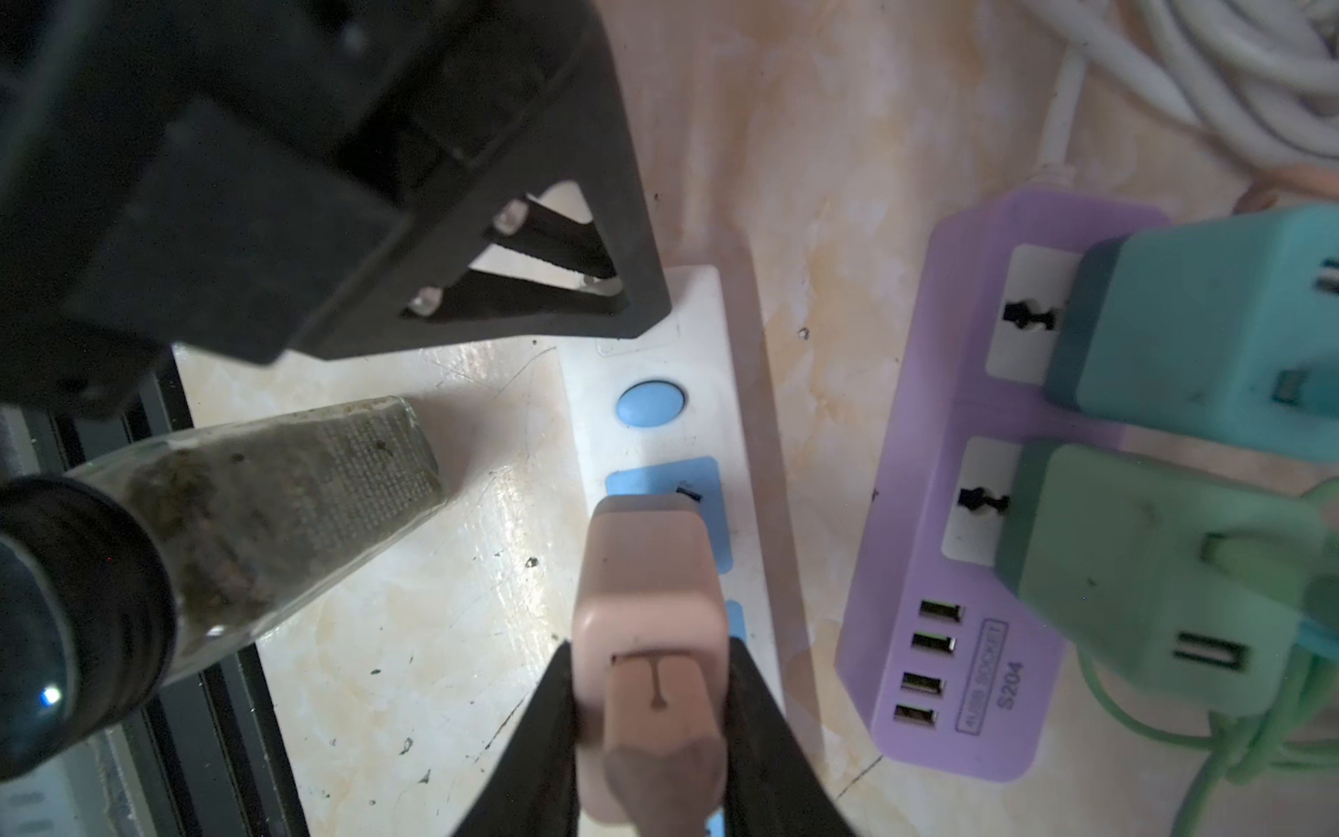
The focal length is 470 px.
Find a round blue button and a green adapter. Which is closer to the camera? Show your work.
Round blue button: at (653, 402), depth ~ 13.3 cm
Green adapter: at (1113, 559), depth ~ 9.6 cm
Depths: 9.6 < 13.3
Closer: green adapter
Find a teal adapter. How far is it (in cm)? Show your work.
Location: (1197, 347)
Endpoints: (1192, 224), (1192, 435)
Apparent size = 435 - 224 = 211 px
Actual size ~ 4.1 cm
Depth = focal length * actual size / apparent size = 470 * 4.1 / 211 = 9.1 cm
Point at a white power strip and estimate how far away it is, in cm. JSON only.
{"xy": [634, 460], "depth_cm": 13.8}
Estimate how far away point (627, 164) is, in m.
0.072
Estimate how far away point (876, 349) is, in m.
0.159
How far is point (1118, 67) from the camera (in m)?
0.133
